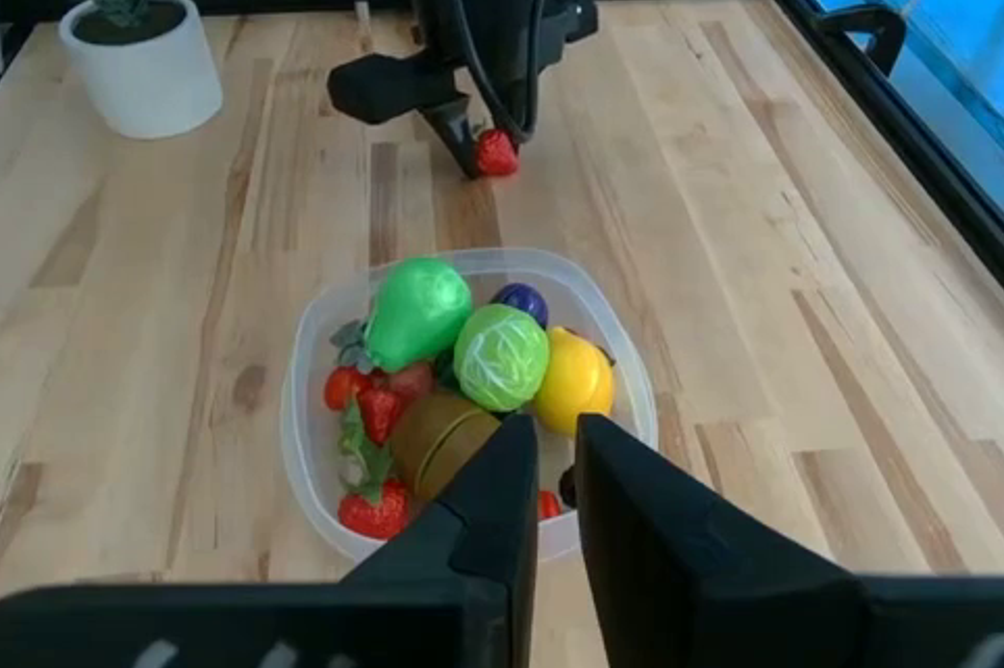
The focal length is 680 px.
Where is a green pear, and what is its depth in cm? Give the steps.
Position in the image: (415, 311)
Edges: (414, 259), (414, 363)
Size in the image = 363 − 259 = 104 px
Real size ≈ 5.4 cm
Distance from the camera = focal length × real size ÷ size in the image = 680 × 5.4 ÷ 104 = 35.3 cm
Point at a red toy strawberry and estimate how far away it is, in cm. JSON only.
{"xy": [492, 150], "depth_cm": 49.6}
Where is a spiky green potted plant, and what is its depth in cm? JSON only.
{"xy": [140, 44], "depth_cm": 49.9}
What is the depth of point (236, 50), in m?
0.644
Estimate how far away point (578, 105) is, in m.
0.587
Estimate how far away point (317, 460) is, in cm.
35.7
